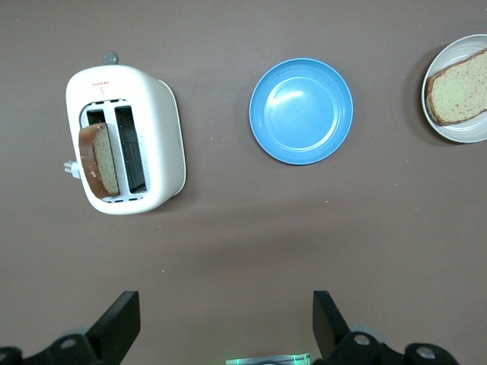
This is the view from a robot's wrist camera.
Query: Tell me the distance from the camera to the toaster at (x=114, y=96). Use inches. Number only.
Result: 16.5
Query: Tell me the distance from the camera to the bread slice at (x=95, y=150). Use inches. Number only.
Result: 15.2
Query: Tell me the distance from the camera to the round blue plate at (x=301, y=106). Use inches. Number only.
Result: 22.6
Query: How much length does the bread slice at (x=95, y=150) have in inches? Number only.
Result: 3.9
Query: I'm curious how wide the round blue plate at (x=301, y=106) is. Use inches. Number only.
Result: 7.8
